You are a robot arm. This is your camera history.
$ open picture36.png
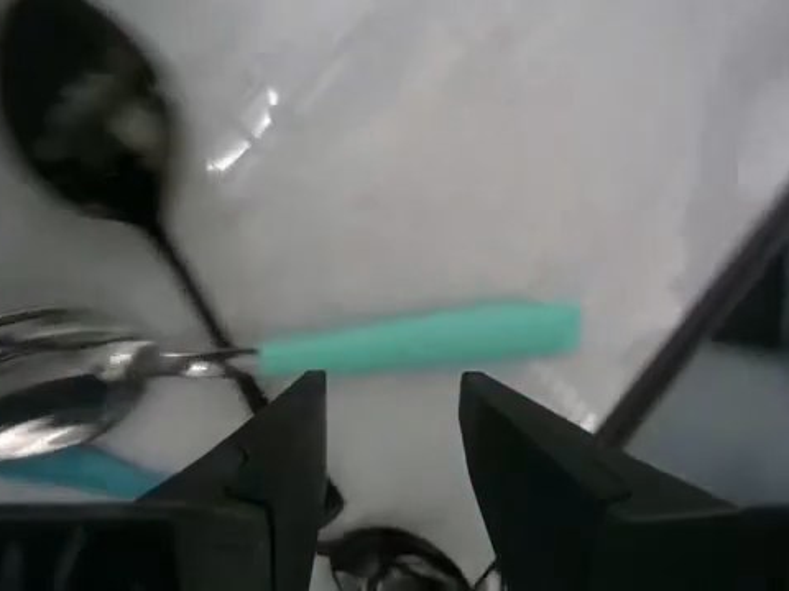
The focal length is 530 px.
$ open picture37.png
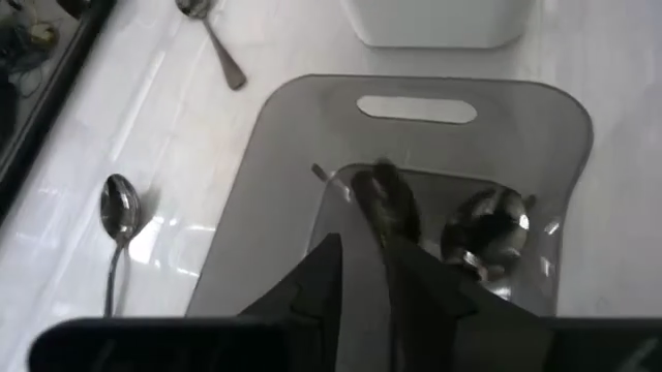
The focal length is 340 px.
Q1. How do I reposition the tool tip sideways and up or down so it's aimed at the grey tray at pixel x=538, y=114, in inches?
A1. right: 2.9, up: 1.5

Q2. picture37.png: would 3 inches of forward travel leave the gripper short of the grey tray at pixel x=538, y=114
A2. no

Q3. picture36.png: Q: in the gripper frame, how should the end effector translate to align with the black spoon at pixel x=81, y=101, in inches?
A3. left: 2.8, up: 2.2

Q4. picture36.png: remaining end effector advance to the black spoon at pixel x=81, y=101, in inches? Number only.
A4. 1.4

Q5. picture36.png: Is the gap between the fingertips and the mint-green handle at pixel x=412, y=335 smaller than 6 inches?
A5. yes

